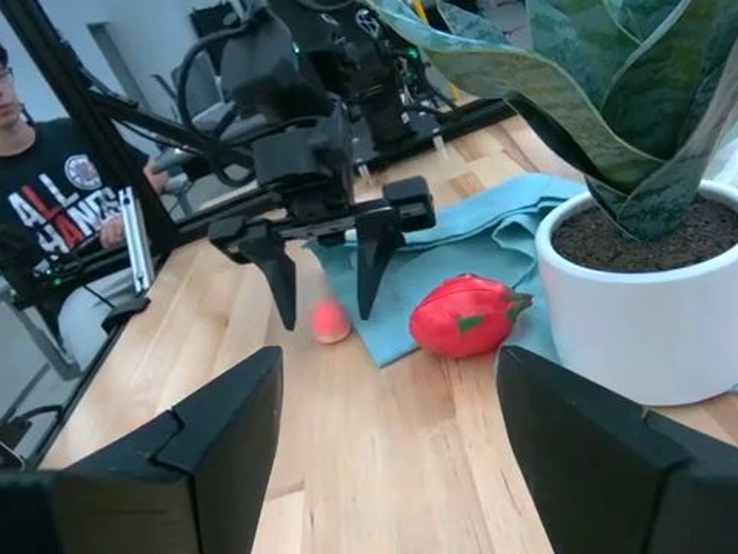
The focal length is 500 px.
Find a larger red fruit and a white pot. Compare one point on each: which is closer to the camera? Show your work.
Larger red fruit: at (463, 320), depth ≈ 29.4 cm
White pot: at (657, 331), depth ≈ 21.3 cm
Depths: 21.3 < 29.4
Closer: white pot
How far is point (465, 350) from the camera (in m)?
0.302
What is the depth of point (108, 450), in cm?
6.1
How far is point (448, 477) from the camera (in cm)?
25.3
